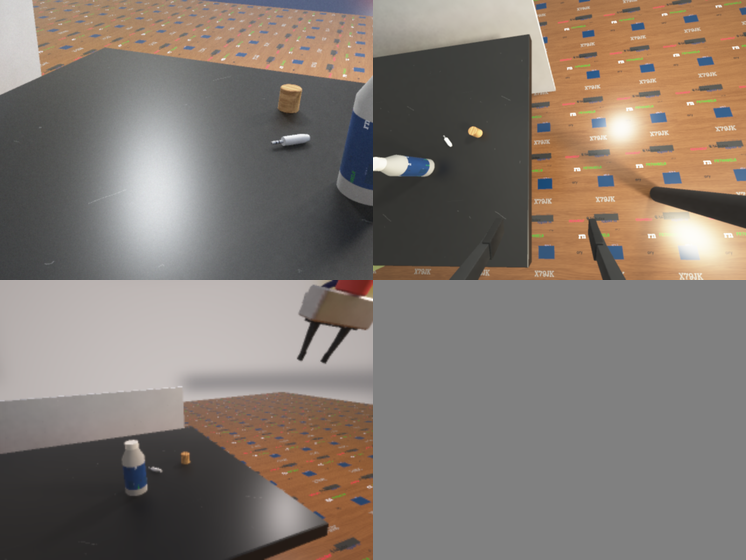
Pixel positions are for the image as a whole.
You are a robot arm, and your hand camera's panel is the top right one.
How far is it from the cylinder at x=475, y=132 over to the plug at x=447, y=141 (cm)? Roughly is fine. 10 centimetres
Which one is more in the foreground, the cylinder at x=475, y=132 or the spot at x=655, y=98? the cylinder at x=475, y=132
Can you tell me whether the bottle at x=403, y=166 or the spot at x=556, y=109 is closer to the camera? the bottle at x=403, y=166
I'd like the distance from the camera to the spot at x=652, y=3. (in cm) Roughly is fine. 125 centimetres
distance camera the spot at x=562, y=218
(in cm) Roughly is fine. 94 centimetres
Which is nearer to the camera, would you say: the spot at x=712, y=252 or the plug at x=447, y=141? the plug at x=447, y=141
